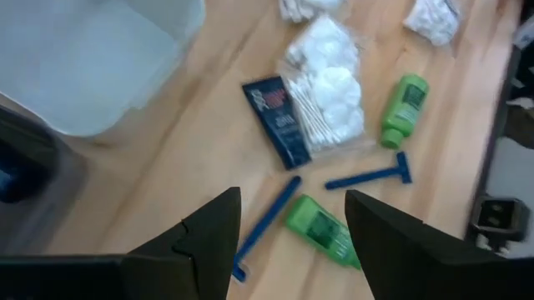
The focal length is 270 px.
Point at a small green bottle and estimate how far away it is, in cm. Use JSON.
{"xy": [403, 112], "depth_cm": 31.6}
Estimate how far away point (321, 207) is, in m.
0.266
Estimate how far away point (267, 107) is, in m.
0.276
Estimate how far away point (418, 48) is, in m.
0.375
